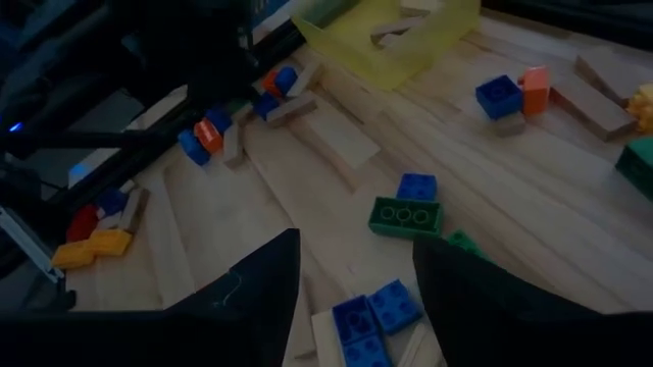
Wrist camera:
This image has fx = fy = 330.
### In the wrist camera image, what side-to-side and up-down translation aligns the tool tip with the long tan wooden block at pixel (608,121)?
23.5 cm to the right and 0.6 cm up

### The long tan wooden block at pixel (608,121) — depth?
roughly 29.1 cm

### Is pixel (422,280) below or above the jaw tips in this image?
below

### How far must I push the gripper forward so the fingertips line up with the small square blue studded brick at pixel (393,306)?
roughly 12.4 cm

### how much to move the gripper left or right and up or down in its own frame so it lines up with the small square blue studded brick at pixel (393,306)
4.1 cm to the right and 13.2 cm down

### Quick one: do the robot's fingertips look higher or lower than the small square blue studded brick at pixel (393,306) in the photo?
higher

